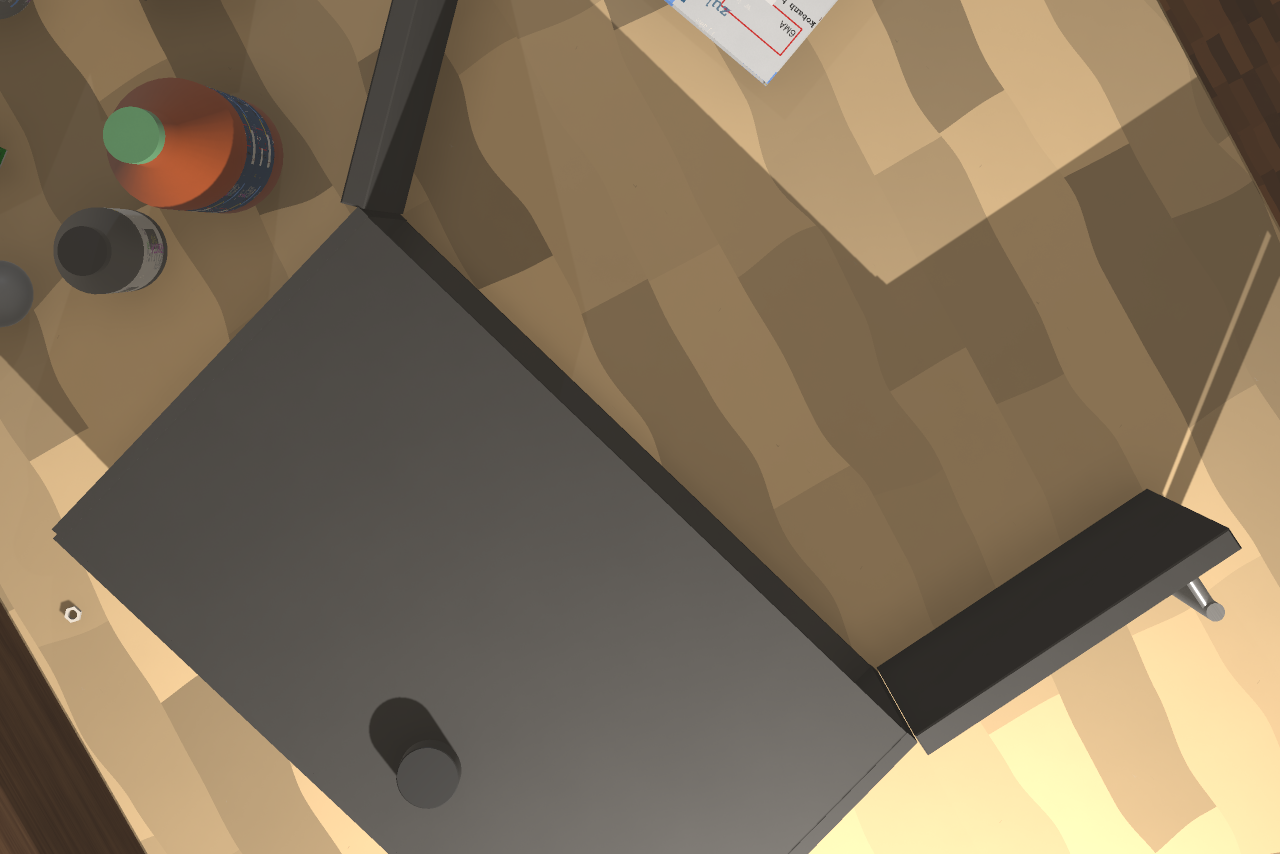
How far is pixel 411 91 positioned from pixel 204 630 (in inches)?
13.41

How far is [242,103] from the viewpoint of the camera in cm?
153.8

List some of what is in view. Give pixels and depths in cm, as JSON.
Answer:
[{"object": "bottle", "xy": [192, 148], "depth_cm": 139.6}]

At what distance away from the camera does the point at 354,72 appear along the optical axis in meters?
1.618

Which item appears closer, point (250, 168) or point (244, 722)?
point (250, 168)

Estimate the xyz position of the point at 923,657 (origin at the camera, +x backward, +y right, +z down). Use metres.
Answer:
(-1.585, 0.181, 0.147)

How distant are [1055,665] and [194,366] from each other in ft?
1.964

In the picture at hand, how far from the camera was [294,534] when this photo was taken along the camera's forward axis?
1.407m

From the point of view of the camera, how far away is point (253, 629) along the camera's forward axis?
4.630 ft

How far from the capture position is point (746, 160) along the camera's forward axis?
1.623 meters

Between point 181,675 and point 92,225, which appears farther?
point 181,675

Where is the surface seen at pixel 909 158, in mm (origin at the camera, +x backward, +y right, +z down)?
(-1623, 176, -175)

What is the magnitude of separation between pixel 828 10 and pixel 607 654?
1.499 feet

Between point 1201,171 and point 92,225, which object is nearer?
point 92,225

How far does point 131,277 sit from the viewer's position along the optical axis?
1.539 metres

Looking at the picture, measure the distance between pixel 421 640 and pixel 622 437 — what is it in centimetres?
26.9

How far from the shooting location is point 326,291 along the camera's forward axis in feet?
4.584

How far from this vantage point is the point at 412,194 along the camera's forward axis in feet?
5.329
